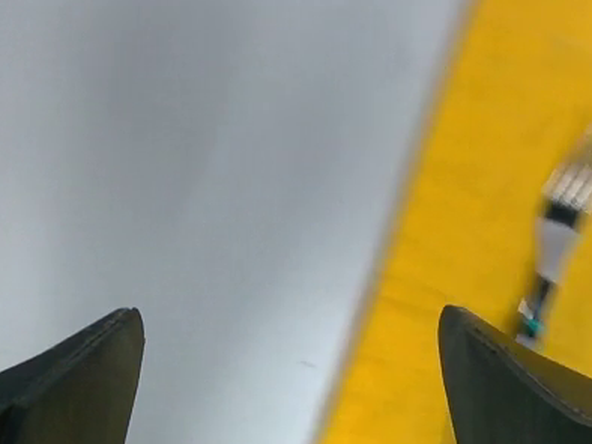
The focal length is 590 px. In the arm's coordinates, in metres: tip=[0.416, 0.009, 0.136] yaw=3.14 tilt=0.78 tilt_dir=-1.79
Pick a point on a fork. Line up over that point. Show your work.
Fork: pixel (579, 182)
Where the gripper would land: (237, 262)
Gap right in the picture ≈ 0.166 m
Gap up in the picture ≈ 0.033 m
Picture right, in the arm's axes = (cos(yaw), sin(yaw)) = (cos(3.14), sin(3.14)) = (-1.000, 0.002)
Picture up, in the arm's axes = (-sin(yaw), cos(yaw)) = (-0.002, -1.000)
Move = gap right * picture right + gap up * picture up = 0.166 * (-1.000, 0.002) + 0.033 * (-0.002, -1.000) = (-0.166, -0.033) m
New position = tip + move = (0.416, 0.009) + (-0.166, -0.033) = (0.250, -0.024) m
Length of the move = sqrt((-0.166)^2 + (-0.033)^2) = 0.169 m
Lined up to begin with (within 0.02 m)? 0.169 >= 0.02, so no
